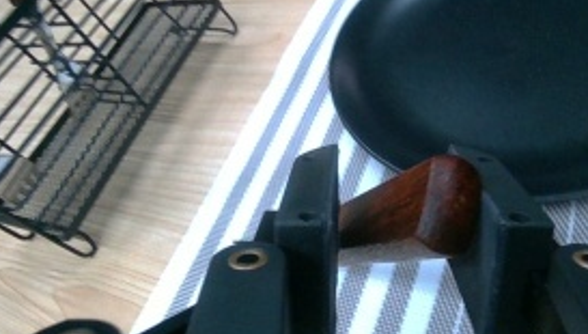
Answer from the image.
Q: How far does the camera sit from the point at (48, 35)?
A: Roughly 10.5in.
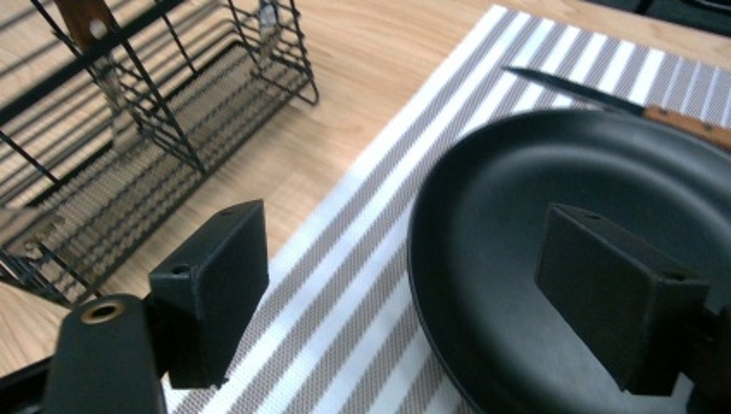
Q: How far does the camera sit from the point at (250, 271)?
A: Roughly 3.5in.
